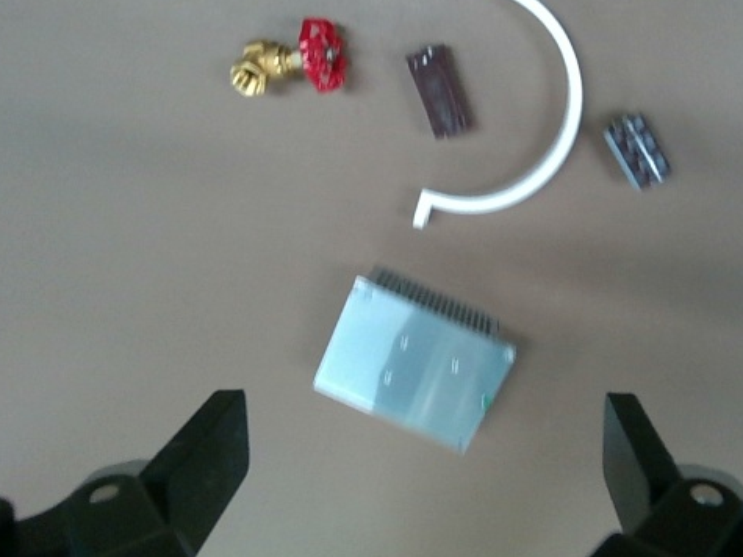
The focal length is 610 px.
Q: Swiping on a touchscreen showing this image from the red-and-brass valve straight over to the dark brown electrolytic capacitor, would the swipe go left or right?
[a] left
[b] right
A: [b]
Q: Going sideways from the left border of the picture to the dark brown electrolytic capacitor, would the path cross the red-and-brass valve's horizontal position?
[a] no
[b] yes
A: [b]
